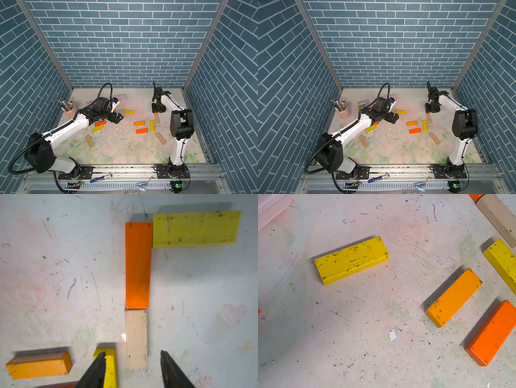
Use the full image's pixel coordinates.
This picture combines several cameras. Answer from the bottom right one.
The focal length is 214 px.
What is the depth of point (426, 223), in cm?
31.4
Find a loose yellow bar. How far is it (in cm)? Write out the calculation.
Position in the image: (351, 260)
Opposite edges: (317, 272), (384, 245)
Apparent span = √((384 − 317)² + (272 − 245)²) = 72 px
Physical span ≈ 8.9 cm
Distance = focal length × physical span ÷ apparent span = 214 × 8.9 ÷ 72 = 26.5 cm
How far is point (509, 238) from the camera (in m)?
0.32
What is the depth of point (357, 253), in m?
0.27
